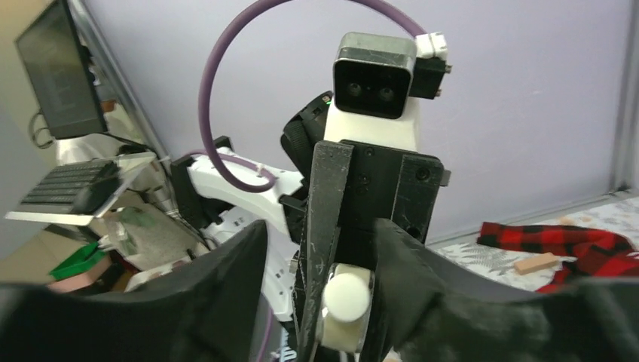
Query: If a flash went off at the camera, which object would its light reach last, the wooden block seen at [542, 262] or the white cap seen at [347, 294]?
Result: the wooden block
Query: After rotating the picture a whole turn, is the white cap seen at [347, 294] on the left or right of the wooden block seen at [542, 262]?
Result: left
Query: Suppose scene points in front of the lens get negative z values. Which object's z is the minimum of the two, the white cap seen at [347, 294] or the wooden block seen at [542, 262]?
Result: the wooden block
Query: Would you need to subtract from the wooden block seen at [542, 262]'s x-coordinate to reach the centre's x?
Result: yes
